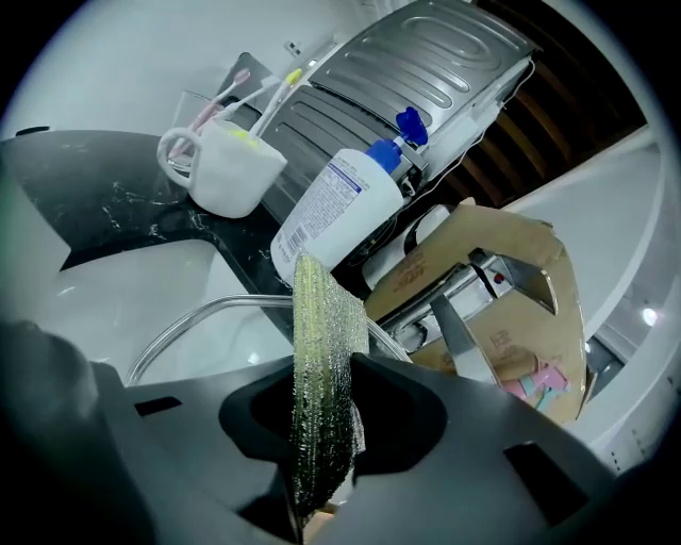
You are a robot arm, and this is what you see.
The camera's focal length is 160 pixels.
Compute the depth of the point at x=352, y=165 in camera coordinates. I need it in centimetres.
About 11.9 centimetres
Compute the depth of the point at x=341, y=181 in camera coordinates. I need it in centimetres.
About 12.4 centimetres
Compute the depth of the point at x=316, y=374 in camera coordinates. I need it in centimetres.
About 6.6 centimetres
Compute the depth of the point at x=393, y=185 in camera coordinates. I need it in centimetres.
About 11.8 centimetres
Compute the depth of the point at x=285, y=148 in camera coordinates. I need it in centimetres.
About 45.4 centimetres
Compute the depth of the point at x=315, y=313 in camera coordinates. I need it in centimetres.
About 8.0 centimetres
